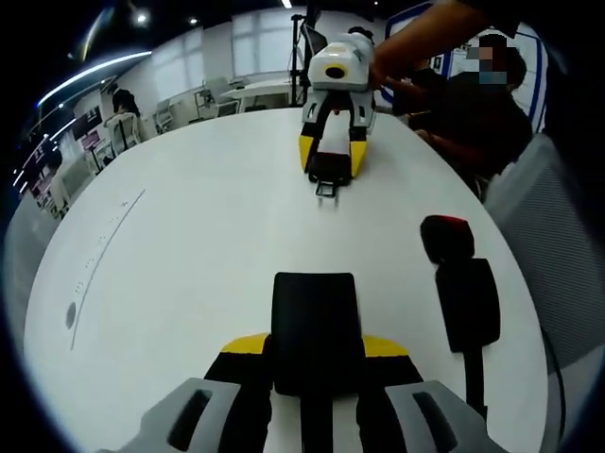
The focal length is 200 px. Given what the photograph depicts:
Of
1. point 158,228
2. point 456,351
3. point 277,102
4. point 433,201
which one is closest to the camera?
point 456,351

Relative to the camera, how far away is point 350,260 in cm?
16.6

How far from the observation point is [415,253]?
0.557ft

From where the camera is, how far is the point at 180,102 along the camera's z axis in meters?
2.600

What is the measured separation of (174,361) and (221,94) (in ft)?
6.880

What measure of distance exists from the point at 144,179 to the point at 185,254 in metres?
0.278

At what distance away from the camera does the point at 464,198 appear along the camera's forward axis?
231 mm

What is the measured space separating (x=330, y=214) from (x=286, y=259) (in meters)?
0.067

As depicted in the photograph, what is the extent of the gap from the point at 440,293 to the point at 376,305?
0.057 m

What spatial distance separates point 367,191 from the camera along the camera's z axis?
0.230m

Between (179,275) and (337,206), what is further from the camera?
(337,206)

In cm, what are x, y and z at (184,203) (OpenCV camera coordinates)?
(-16.6, -4.8, 22.1)

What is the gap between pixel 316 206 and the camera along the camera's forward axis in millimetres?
210

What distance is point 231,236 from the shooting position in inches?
7.25

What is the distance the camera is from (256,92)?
1371mm

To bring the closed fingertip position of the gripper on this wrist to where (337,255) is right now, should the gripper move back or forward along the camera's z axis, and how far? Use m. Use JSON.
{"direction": "forward", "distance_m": 0.054}

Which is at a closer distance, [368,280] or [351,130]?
[368,280]

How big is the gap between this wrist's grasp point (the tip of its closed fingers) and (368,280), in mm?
62

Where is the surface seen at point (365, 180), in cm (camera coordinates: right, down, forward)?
(7.0, -7.6, 24.4)

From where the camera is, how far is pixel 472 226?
0.633 feet

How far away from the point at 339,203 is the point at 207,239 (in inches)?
5.68

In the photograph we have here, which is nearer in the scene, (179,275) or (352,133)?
(179,275)

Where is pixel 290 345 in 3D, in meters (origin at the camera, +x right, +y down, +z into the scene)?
(-0.011, 0.055, 0.094)

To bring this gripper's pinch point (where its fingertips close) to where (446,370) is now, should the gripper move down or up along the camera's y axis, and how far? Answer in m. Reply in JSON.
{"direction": "down", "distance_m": 0.039}

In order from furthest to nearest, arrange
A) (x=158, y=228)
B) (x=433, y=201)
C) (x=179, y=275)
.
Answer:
(x=433, y=201), (x=158, y=228), (x=179, y=275)

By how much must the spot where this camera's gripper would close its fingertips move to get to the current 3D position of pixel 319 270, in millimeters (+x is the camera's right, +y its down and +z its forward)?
(3, -34, 44)

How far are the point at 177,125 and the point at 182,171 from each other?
403.8 centimetres
